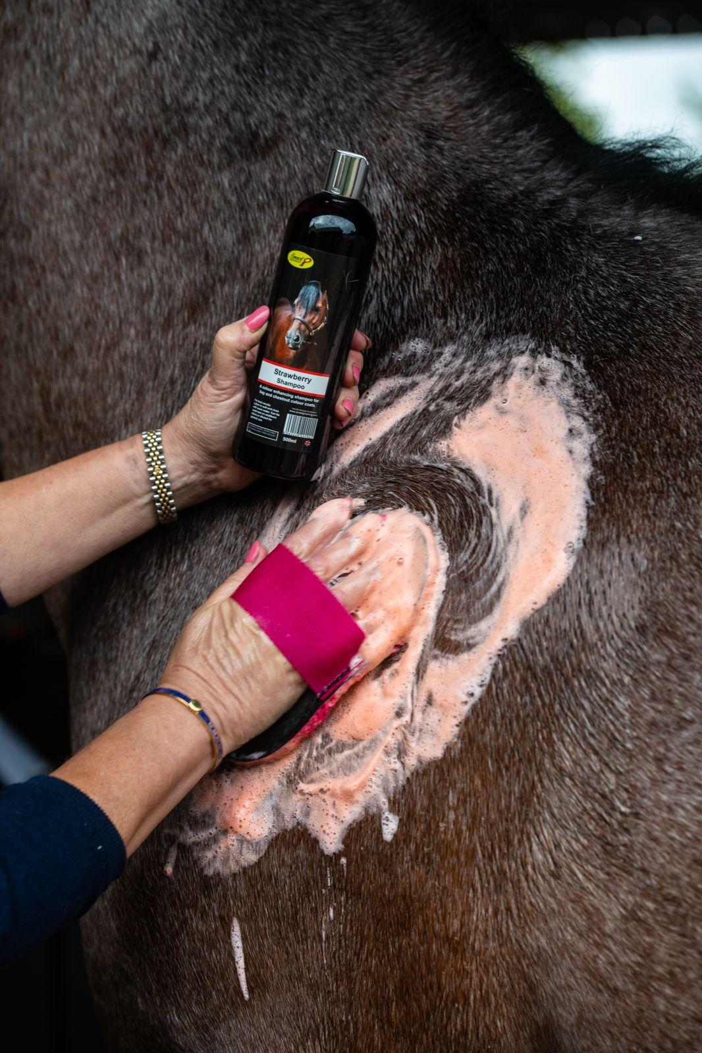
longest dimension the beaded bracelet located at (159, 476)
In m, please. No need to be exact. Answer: 0.07
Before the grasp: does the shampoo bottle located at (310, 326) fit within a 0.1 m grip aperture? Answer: Yes.
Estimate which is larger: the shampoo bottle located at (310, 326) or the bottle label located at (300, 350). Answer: shampoo bottle
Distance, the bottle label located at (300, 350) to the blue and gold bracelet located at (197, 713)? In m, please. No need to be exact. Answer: 0.24
